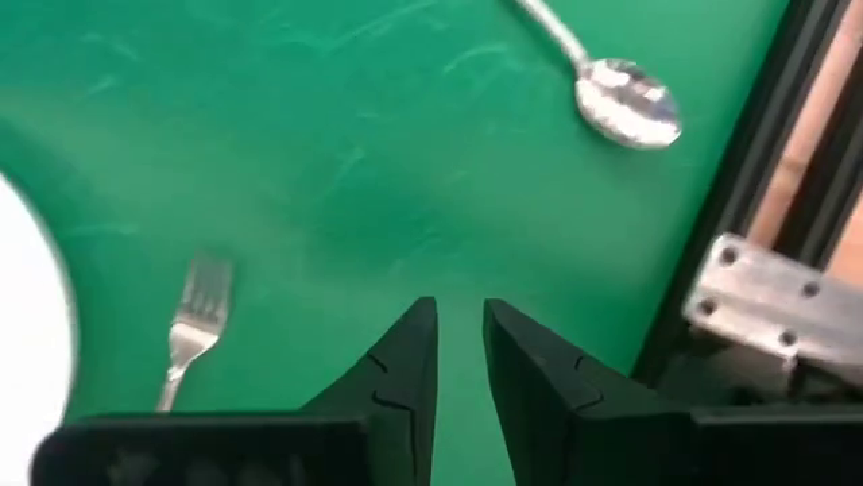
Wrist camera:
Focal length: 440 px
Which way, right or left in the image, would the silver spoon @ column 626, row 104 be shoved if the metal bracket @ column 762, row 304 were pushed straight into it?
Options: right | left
left
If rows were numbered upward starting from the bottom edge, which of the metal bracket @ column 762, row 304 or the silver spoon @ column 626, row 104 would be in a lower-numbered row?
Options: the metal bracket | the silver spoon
the metal bracket
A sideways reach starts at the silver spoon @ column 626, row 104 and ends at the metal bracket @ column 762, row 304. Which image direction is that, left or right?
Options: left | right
right
